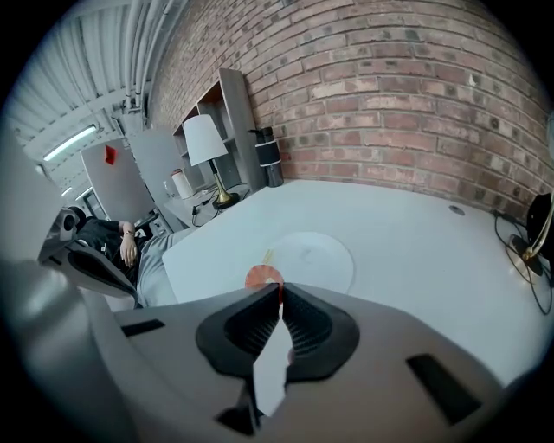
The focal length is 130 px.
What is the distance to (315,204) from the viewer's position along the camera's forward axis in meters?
0.37

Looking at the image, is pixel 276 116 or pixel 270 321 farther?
pixel 276 116

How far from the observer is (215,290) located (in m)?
0.19

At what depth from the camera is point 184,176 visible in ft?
2.72

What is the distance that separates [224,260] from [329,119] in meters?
0.53

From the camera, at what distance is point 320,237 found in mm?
240

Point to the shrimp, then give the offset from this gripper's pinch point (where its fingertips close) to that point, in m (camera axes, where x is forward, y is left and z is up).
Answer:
(261, 278), offset (0.008, 0.010, -0.001)

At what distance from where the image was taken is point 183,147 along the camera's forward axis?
928 mm

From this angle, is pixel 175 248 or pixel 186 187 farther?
pixel 186 187

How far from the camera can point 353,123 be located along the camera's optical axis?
338mm

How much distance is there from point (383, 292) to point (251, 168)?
634mm

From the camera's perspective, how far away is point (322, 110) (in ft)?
1.21

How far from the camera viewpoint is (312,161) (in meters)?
0.51

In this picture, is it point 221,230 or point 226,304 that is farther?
point 221,230

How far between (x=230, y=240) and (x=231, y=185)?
0.59m

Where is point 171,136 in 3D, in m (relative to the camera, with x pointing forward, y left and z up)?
(1.053, 1.199, 0.923)

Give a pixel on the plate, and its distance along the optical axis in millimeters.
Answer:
[313,257], 212 millimeters

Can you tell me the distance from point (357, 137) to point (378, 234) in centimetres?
33.7

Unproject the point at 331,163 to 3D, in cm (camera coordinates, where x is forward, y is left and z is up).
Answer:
(46.5, -19.5, 21.9)
